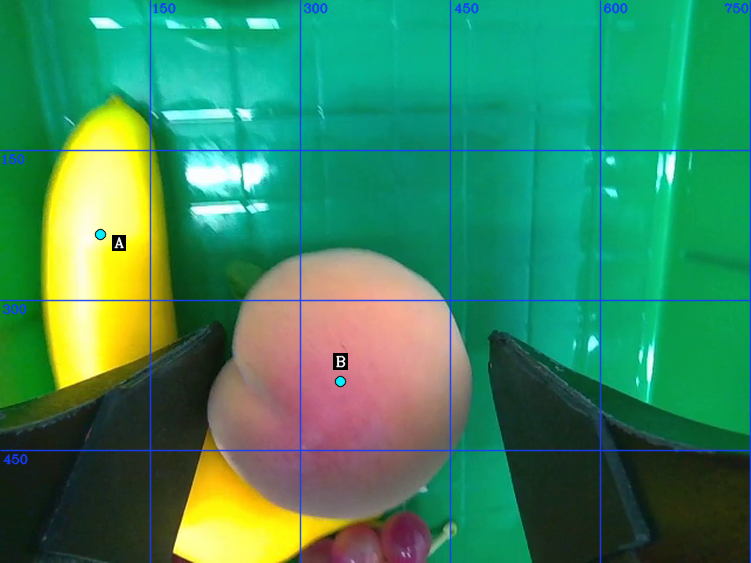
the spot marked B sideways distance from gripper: left: 0.2 cm
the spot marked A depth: 12.0 cm
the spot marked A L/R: left
